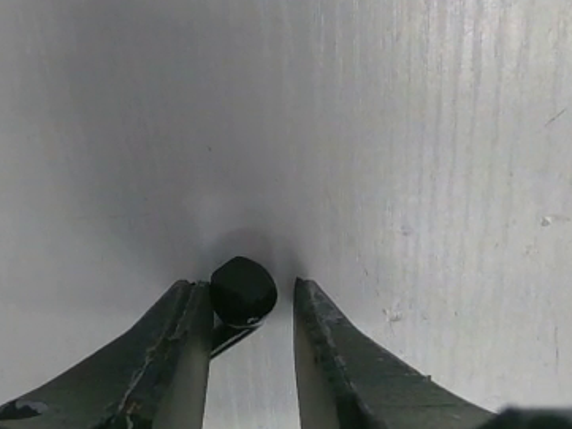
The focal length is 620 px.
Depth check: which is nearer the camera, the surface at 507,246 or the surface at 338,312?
the surface at 338,312
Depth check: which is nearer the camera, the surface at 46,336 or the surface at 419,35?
the surface at 419,35
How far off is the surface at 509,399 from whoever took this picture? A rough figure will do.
about 16 cm
